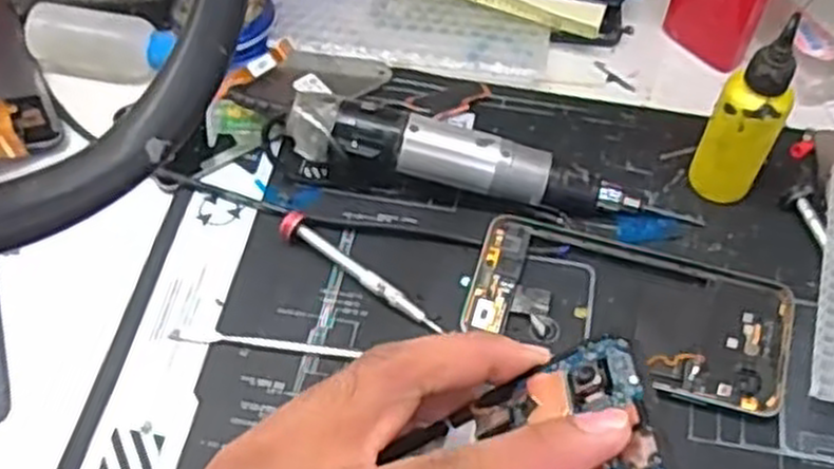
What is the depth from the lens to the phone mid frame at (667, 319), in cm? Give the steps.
Edge pixels: (473, 273), (790, 355)
Physical span across the view ≈ 17.4 cm
Span in pixels = √((790 - 473)² + (355 - 273)²) = 327 px
Focal length ≈ 840 px
Depth = focal length × physical span / span in pixels = 840 × 17.4 / 327 = 44.7 cm
